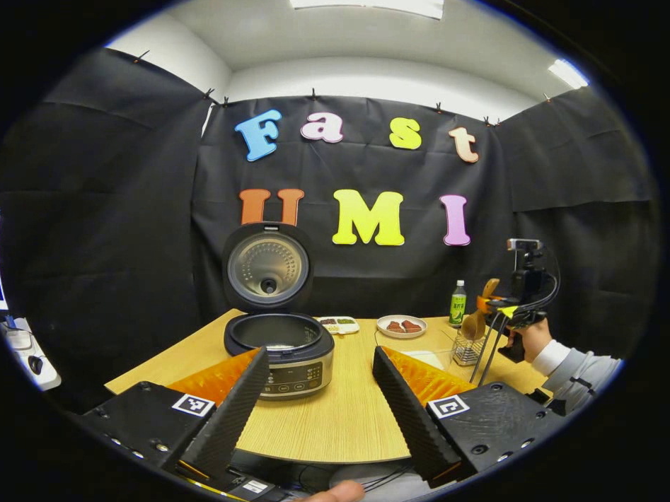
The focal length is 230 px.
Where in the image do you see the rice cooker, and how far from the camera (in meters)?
[282, 353], 0.342 meters

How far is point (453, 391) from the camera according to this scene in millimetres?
78

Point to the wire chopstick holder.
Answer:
[467, 347]

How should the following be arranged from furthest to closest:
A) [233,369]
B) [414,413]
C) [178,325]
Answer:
[178,325] > [233,369] > [414,413]

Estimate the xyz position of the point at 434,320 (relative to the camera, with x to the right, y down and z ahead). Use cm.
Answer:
(43.1, 34.1, 86.9)

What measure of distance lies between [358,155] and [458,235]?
2.203ft

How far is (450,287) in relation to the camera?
1040 mm

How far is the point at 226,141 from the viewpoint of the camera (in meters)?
0.98

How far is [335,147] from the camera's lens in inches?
40.55

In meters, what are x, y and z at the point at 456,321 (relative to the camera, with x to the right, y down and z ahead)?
(0.489, 0.318, 0.770)

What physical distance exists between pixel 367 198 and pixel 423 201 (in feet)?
0.94

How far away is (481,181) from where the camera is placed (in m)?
1.00

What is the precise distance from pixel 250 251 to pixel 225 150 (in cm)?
87.2

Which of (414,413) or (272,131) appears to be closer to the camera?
(414,413)

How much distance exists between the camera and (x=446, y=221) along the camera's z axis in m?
1.02

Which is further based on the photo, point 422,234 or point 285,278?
point 422,234

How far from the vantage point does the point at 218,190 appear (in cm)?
97.4

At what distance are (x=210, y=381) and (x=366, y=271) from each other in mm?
972

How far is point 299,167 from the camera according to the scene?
3.368 ft

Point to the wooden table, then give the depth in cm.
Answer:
(339, 421), 29.8 cm
